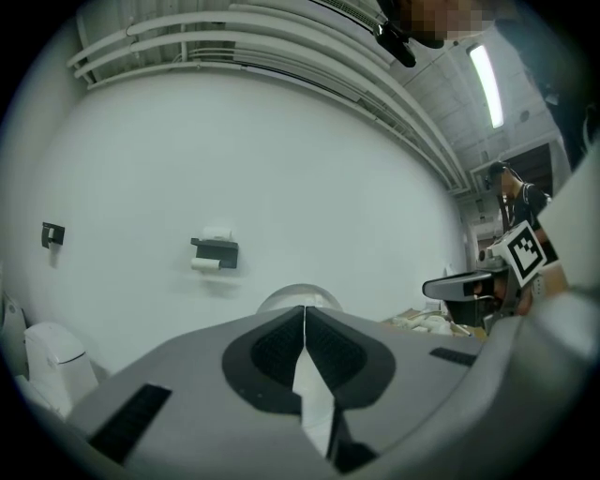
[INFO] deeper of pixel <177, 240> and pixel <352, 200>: pixel <352, 200>
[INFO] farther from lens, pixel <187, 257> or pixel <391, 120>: pixel <391, 120>
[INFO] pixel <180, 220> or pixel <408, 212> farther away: pixel <408, 212>
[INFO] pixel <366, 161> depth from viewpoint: 1000 millimeters
